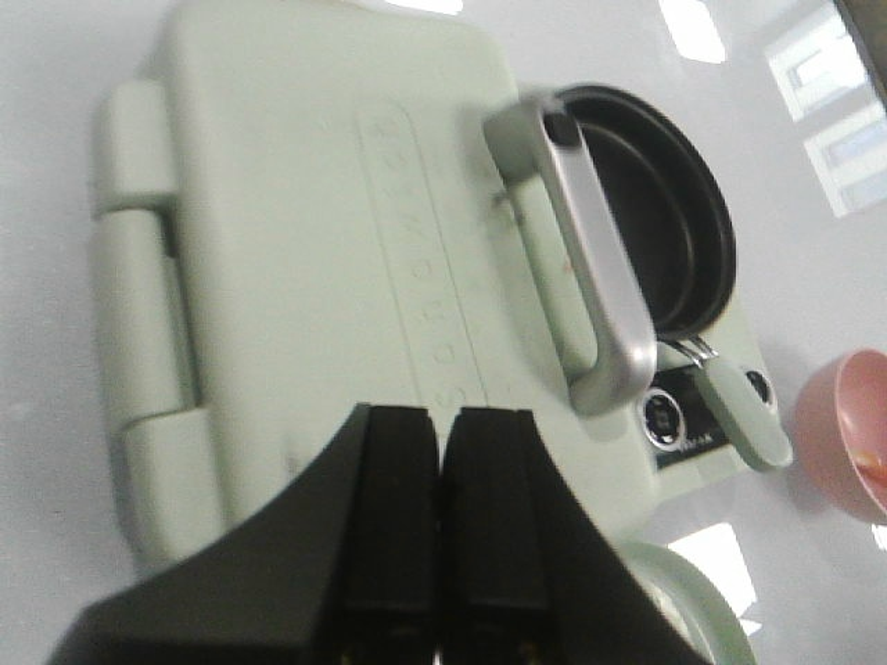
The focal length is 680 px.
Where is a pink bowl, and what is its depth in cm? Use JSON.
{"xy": [833, 435], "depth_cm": 46.0}
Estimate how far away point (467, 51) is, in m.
0.313
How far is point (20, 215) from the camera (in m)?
0.302
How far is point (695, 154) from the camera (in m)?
0.452
